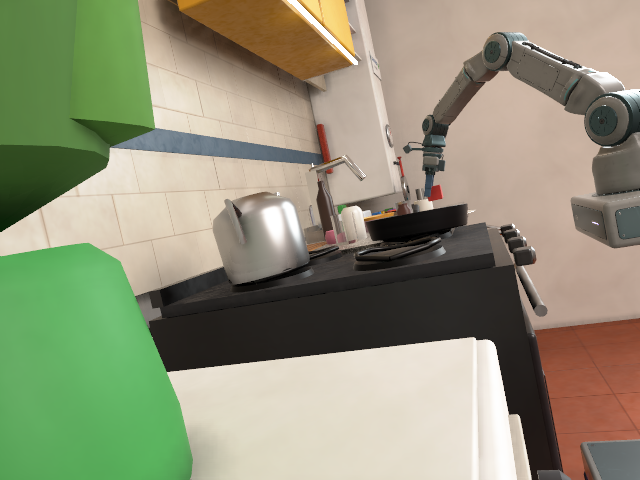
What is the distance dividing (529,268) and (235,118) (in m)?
2.162

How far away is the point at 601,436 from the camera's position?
1840 mm

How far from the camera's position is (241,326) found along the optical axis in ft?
3.411

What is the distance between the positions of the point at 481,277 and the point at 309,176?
4.455 ft

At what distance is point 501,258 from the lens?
94.9 cm

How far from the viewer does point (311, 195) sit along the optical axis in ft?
7.085

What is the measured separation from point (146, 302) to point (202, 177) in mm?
481

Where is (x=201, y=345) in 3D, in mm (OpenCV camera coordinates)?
(-259, 231, 1075)

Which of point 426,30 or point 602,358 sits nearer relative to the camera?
point 602,358

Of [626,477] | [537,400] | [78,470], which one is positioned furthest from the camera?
[626,477]

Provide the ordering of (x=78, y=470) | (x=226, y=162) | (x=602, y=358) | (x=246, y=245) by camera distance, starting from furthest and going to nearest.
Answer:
(x=602, y=358)
(x=226, y=162)
(x=246, y=245)
(x=78, y=470)

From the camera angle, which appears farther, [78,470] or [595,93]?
[595,93]

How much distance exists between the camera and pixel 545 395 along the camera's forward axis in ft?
2.999

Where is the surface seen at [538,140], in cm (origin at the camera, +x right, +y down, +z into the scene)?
(135.4, -61.7, 304.8)

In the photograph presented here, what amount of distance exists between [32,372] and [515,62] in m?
1.312

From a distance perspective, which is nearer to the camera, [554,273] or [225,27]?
[225,27]

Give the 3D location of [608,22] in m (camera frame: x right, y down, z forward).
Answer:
(1.680, -1.267, 2.864)

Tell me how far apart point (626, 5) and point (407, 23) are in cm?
125.1

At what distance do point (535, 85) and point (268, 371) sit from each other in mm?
1024

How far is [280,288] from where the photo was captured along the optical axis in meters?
1.013

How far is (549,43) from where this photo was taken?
296.7 cm

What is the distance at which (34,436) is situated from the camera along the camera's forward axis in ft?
0.929

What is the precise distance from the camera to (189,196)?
155.1cm
